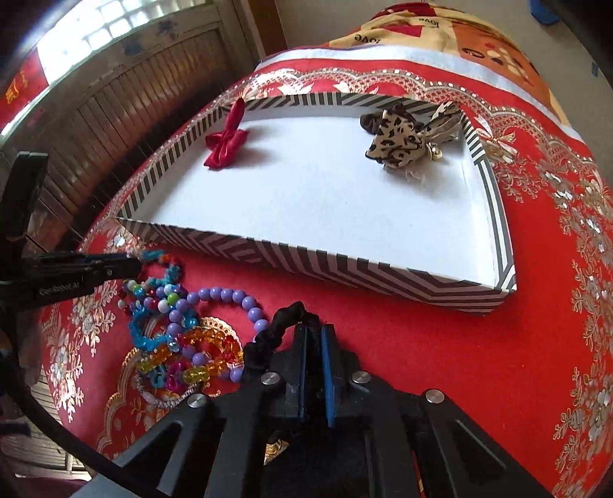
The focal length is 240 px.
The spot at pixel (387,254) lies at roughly 15.0 centimeters from the camera.
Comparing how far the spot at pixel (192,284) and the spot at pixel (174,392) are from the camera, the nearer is the spot at pixel (174,392).
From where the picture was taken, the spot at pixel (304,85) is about 30.5 centimeters away.
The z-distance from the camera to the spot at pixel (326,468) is 7.5 centimeters.
